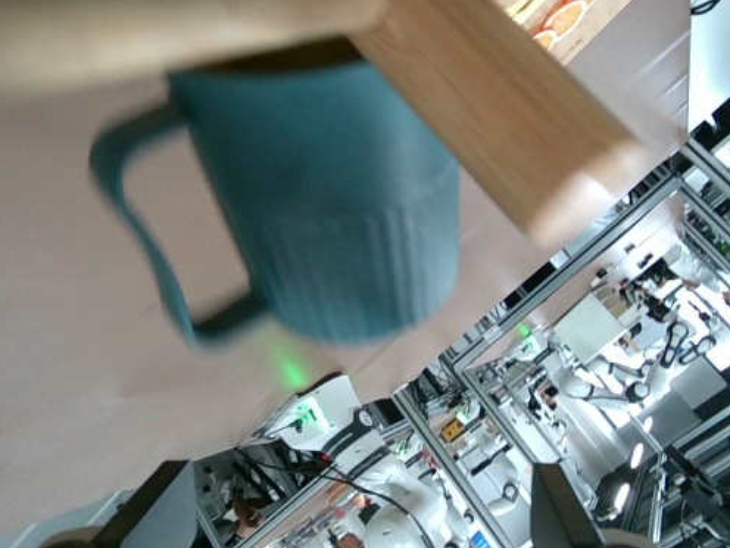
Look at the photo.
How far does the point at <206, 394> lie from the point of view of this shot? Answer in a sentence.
The picture puts the point at <206, 394> at a depth of 0.898 metres.
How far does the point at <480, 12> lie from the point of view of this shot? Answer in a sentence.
The picture puts the point at <480, 12> at a depth of 0.096 metres.
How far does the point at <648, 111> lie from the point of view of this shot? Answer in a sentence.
The picture puts the point at <648, 111> at a depth of 1.111 metres.
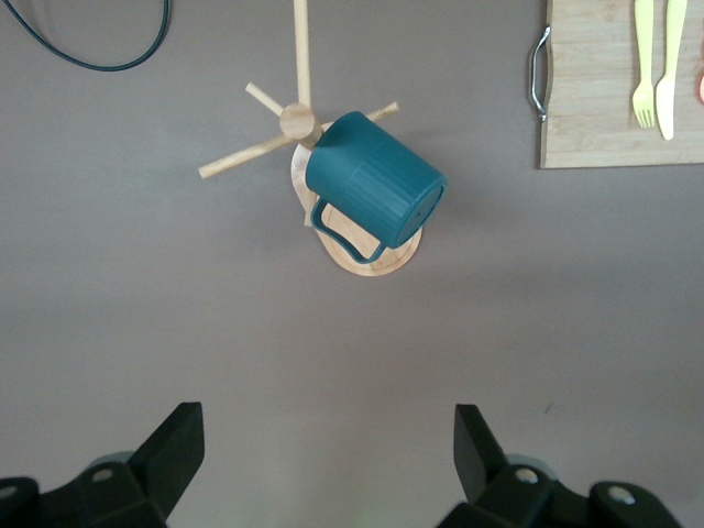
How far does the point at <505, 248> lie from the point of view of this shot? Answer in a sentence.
The picture puts the point at <505, 248> at a depth of 0.601 metres.
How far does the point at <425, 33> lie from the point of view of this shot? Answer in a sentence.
The picture puts the point at <425, 33> at a depth of 0.549 metres.
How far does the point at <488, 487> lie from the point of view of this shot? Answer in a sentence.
The picture puts the point at <488, 487> at a depth of 0.104 metres.
